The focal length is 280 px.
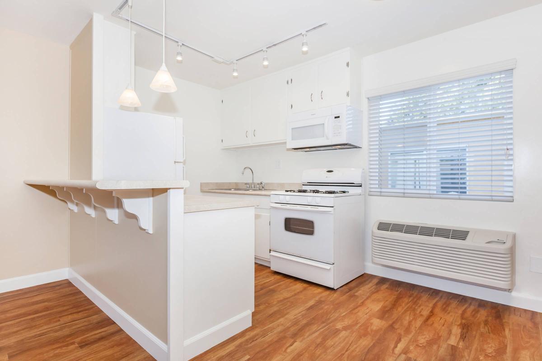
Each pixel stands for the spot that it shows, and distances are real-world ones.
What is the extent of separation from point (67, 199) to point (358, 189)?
2.86m

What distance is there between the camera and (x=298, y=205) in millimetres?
2768

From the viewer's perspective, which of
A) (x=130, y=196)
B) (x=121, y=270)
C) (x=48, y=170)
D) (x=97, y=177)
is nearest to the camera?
(x=130, y=196)

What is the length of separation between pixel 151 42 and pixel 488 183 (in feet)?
11.1

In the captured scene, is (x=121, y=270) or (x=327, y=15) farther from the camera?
(x=327, y=15)

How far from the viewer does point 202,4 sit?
2152 mm

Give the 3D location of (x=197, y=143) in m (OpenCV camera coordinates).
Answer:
(-1.06, -0.54, 4.00)

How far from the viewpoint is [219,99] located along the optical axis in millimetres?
4293

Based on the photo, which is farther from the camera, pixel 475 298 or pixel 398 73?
pixel 398 73

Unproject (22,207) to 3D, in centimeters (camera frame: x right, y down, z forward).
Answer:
(-233, 26, 260)

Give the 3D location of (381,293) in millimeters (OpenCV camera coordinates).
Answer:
(988, 1013, 2482)

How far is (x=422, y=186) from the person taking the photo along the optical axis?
273cm

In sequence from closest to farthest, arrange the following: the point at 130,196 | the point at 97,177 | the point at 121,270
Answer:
the point at 130,196 → the point at 121,270 → the point at 97,177

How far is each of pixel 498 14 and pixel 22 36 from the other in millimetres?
4222

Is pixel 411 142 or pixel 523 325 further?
pixel 411 142

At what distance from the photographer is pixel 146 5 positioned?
2.14 metres

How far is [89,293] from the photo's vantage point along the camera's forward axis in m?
2.32

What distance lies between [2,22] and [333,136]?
3.15 metres

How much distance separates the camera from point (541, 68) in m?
2.17

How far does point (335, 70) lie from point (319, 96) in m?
0.31

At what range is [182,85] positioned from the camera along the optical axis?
3.84 meters

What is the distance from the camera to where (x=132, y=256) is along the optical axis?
1.76m

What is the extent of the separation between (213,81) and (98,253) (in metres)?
2.68
